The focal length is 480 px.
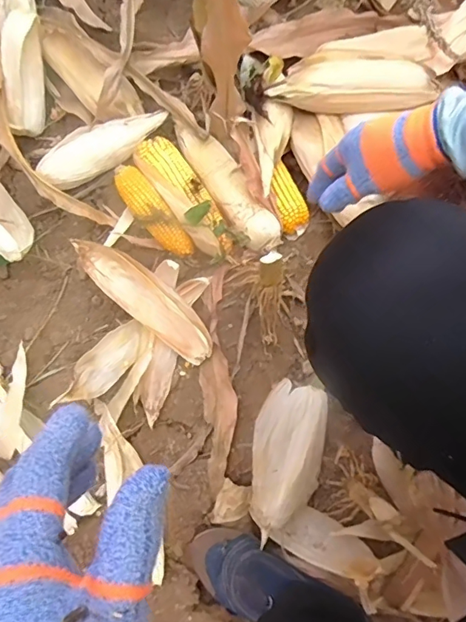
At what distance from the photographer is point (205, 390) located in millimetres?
661

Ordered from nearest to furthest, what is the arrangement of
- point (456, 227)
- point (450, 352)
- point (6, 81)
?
point (456, 227) → point (450, 352) → point (6, 81)

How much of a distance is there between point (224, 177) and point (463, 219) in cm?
44.0

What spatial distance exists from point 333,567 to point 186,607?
0.644 feet

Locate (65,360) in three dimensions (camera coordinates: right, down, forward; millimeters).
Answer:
(-240, 71, 693)

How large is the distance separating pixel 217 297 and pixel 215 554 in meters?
0.335

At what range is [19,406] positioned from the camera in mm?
616

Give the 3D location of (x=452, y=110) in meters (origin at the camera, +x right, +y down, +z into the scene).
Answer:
(0.155, -0.141, 0.340)

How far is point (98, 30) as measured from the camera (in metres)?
0.701

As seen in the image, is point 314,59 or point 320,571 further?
point 314,59

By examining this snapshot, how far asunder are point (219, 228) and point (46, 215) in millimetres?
287

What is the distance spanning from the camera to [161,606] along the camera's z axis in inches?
24.36

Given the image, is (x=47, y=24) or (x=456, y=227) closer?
(x=456, y=227)

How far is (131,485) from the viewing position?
0.619 ft

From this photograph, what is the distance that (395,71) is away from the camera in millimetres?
661

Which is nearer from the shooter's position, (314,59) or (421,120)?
(421,120)

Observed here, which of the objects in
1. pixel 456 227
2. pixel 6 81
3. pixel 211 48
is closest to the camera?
pixel 456 227

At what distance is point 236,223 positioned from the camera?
27.03 inches

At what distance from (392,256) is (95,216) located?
1.582ft

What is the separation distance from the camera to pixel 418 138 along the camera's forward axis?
36.3 centimetres

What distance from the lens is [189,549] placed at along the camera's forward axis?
2.037ft

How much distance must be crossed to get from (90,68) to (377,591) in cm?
79.5

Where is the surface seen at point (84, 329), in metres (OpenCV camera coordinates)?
(-0.215, 0.027, 0.701)
